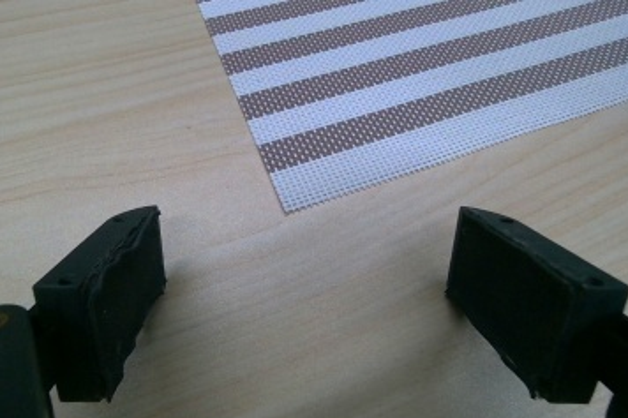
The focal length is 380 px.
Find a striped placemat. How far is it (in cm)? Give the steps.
Position in the image: (385, 85)
Opposite edges: (240, 105), (605, 105)
Apparent span = 605 − 240 = 365 px
Actual span ≈ 12.8 cm
Distance = focal length × actual span ÷ apparent span = 380 × 12.8 ÷ 365 = 13.3 cm
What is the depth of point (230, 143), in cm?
12.5
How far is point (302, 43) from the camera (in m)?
0.148
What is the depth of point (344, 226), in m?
0.111
